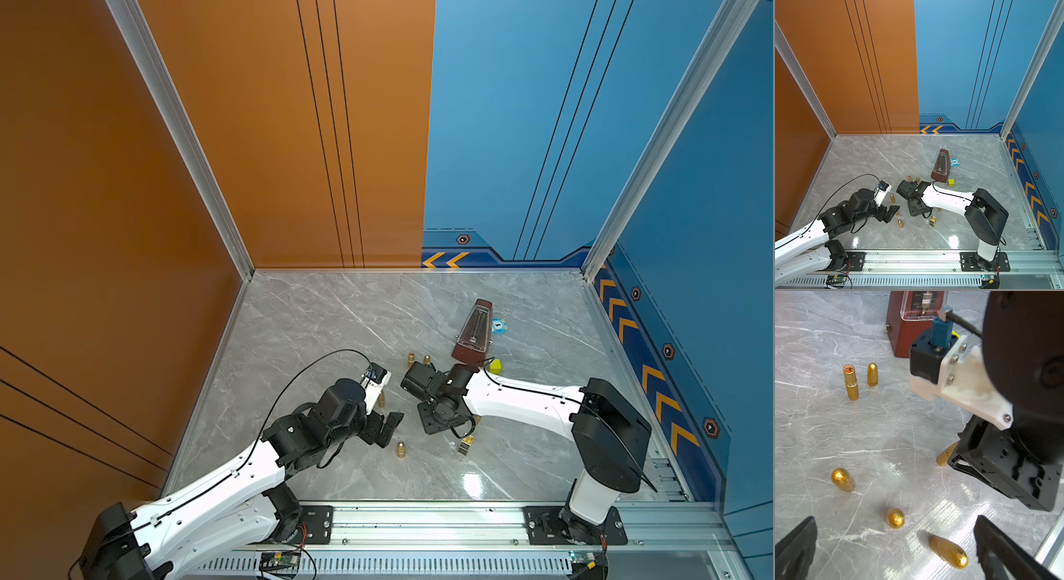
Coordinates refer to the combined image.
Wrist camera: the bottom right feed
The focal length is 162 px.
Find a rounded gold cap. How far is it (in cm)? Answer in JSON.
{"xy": [873, 374], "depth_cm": 27.2}
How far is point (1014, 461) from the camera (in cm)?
11.9
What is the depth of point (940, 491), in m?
0.236
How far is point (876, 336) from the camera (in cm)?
34.3
